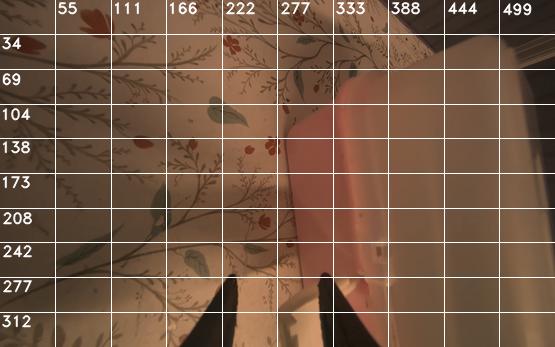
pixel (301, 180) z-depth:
16 cm
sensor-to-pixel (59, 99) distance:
10 cm
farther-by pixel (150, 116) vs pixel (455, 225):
4 cm
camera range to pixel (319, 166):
14 cm
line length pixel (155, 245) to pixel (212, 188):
5 cm
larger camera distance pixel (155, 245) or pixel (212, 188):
pixel (212, 188)
